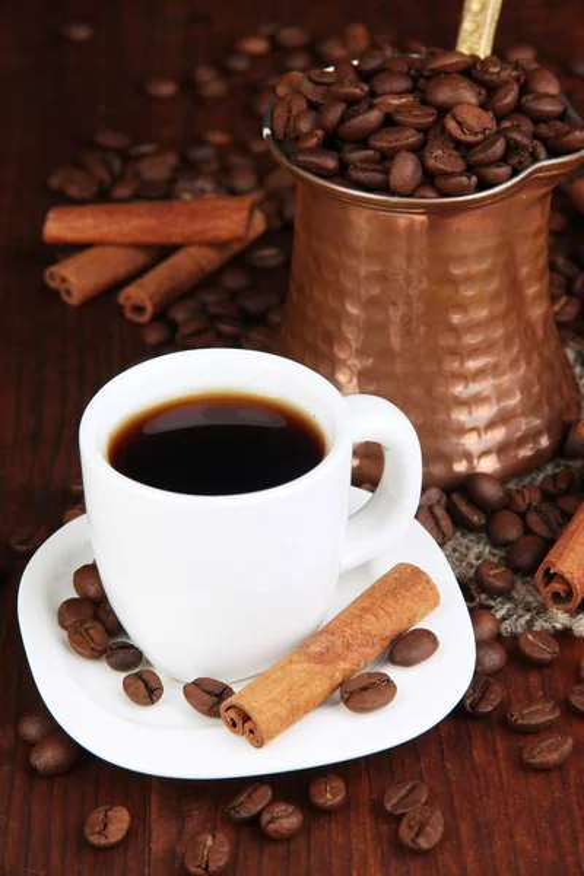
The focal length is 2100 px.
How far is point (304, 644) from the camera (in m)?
0.54
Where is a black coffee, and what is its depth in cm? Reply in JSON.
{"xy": [216, 444], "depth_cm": 53.6}
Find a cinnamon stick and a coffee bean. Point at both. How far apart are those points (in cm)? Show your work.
Cinnamon stick: at (332, 654), depth ≈ 53.2 cm
Coffee bean: at (368, 691), depth ≈ 52.0 cm
Difference in the image plane ≈ 1.2 cm
Depth difference = 53.2 - 52.0 = 1.2 cm
Distance = sqrt(difference in the image plane^2 + depth difference^2) = sqrt(1.2^2 + 1.2^2) = 1.7 cm
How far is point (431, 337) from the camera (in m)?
0.62
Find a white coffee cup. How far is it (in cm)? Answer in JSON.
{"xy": [244, 539], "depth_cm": 50.4}
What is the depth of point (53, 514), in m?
0.63
